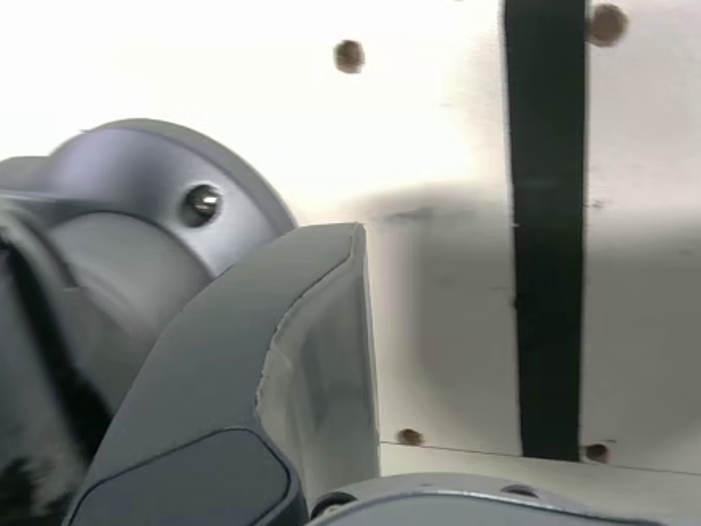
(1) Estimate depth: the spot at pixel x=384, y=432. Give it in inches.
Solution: 9.1
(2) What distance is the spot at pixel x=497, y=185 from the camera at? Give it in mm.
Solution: 173
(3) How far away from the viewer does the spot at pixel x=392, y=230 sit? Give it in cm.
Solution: 19.0
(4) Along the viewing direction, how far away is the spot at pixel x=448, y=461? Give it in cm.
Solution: 22.8
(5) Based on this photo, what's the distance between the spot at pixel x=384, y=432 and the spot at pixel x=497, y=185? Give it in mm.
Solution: 106
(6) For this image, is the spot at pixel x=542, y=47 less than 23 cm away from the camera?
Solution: yep
